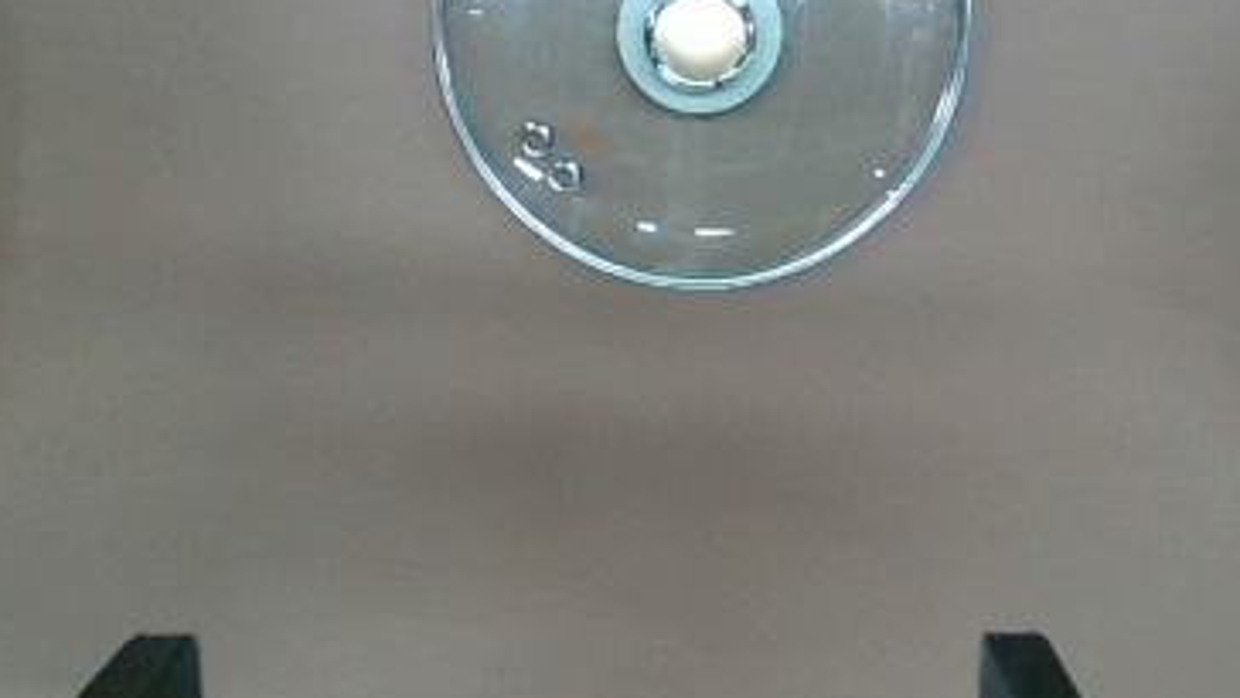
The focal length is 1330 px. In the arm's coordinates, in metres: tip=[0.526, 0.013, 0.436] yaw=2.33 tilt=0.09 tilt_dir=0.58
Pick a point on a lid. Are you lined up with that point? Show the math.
Lid: at (703, 11)
Where the gripper would land: (670, 131)
Gap right in the image ≈ 0.016 m
Gap up in the image ≈ 0.054 m
Image right, in the arm's axes = (cos(yaw), sin(yaw)) = (cos(2.33), sin(2.33)) = (-0.688, 0.725)
Image up, in the arm's axes = (-sin(yaw), cos(yaw)) = (-0.725, -0.688)
Move = gap right * image right + gap up * image up = 0.016 * (-0.688, 0.725) + 0.054 * (-0.725, -0.688) = (-0.050, -0.026) m
New position = tip + move = (0.526, 0.013) + (-0.050, -0.026) = (0.476, -0.013) m
Length of the move = sqrt((-0.050)^2 + (-0.026)^2) = 0.056 m
Lined up (within 0.02 m)? 0.056 >= 0.02, so no
